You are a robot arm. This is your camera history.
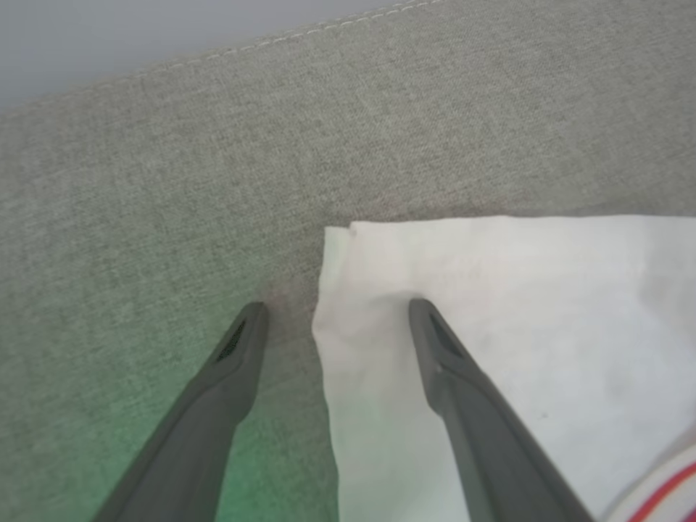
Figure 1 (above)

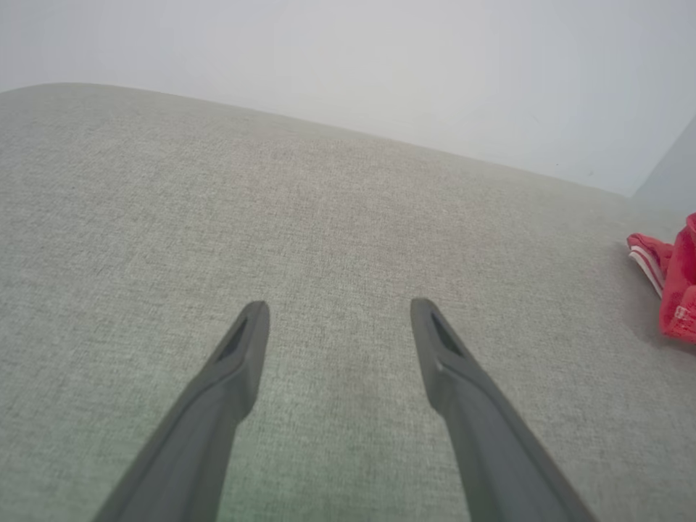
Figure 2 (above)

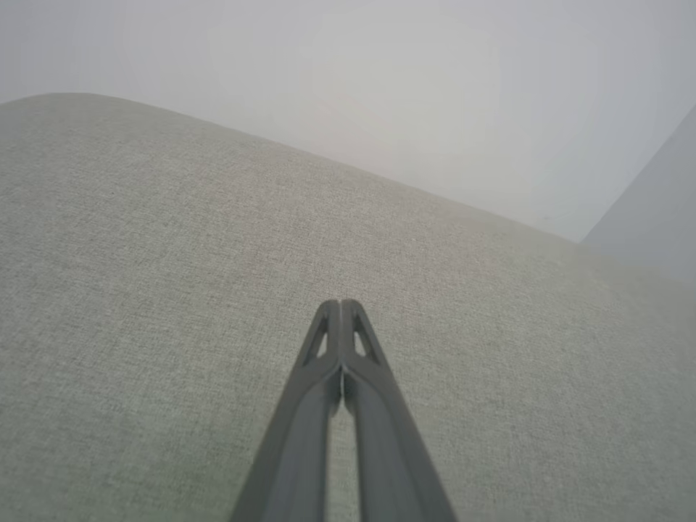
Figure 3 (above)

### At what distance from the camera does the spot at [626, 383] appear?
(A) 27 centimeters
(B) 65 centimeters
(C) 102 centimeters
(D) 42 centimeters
(A) 27 centimeters

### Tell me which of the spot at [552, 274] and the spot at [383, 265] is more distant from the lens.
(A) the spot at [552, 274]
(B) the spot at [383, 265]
(A) the spot at [552, 274]

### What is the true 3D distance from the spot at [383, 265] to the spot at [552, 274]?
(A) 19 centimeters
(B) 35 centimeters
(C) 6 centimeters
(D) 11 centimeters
(A) 19 centimeters

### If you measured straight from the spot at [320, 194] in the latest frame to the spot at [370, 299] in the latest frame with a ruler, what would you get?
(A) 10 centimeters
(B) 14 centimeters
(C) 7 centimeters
(B) 14 centimeters

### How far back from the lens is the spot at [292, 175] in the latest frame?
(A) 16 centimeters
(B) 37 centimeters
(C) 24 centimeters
(B) 37 centimeters

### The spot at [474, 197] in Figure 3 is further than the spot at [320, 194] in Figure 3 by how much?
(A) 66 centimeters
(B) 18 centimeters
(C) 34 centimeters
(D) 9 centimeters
(C) 34 centimeters

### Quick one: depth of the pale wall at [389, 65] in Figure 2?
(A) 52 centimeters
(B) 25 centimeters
(A) 52 centimeters

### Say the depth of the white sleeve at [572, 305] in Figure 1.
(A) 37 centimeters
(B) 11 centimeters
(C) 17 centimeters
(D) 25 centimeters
(B) 11 centimeters

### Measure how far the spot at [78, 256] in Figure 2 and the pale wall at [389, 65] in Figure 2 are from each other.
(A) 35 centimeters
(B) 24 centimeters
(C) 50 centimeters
(C) 50 centimeters

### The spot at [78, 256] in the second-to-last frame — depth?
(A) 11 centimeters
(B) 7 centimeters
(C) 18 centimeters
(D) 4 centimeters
(C) 18 centimeters

